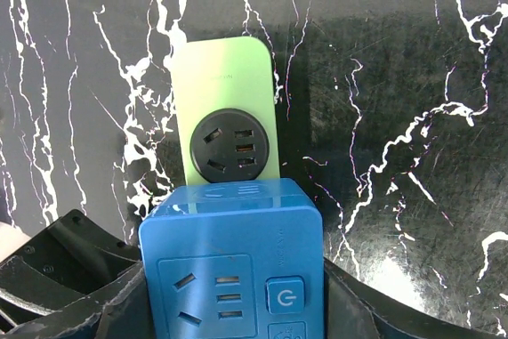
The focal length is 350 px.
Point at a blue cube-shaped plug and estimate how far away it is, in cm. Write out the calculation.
Pixel: (233, 249)
Edges: (148, 282), (323, 270)
Apparent span = √((323 - 148)² + (282 - 270)²) = 175 px
Real span ≈ 5.8 cm
Depth = focal length × real span / apparent span = 350 × 5.8 / 175 = 11.6 cm
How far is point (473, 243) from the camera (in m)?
0.161
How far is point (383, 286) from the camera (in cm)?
18.6
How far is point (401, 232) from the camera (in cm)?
17.4
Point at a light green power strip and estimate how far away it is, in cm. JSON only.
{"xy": [225, 73], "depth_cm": 15.7}
